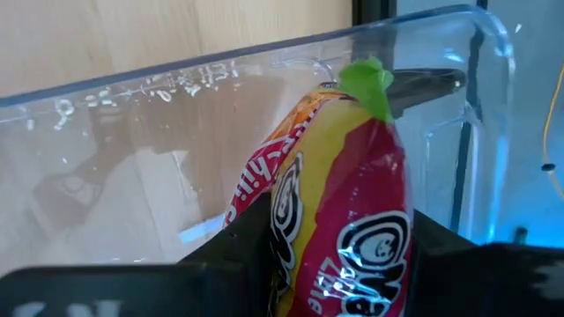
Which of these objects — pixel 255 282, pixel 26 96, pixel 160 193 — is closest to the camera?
pixel 255 282

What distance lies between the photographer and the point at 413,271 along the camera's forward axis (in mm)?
65

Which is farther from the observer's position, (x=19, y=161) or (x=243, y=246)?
(x=19, y=161)

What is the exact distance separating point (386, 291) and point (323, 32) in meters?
0.158

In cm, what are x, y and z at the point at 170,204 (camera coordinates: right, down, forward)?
(-6.8, 2.9, 17.6)

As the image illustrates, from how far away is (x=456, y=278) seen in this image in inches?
2.03

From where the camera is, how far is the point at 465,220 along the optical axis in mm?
304

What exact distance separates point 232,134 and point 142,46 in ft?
0.220

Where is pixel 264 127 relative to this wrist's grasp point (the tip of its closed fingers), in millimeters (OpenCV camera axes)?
(-21, -38, 74)

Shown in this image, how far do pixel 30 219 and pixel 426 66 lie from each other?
276 millimetres

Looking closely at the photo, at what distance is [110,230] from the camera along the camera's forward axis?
16.7 cm

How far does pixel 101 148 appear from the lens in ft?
0.501

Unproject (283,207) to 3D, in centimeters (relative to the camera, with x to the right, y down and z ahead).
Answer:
(0.1, 1.3, 7.6)

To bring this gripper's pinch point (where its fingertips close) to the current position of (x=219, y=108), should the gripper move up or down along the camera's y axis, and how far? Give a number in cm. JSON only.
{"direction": "up", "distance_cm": 4.8}

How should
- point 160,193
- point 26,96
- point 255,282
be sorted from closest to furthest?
point 255,282 → point 26,96 → point 160,193

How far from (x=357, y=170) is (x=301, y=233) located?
0.069ft

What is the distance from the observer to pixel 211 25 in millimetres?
156

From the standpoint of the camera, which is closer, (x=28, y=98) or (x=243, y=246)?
(x=243, y=246)

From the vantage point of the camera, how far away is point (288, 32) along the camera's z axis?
0.564 feet

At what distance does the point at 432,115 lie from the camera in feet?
0.785

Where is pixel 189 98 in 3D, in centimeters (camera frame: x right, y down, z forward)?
(-5.2, -3.4, 16.2)

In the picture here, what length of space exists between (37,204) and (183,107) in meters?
0.091

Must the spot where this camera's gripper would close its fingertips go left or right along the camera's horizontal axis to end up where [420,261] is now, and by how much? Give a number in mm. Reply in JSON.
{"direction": "right", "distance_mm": 20}

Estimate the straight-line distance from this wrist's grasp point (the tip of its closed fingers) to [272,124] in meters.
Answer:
0.087

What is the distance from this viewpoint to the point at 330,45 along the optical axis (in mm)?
184

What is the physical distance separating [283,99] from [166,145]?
7.6 centimetres

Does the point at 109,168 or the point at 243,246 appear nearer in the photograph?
the point at 243,246
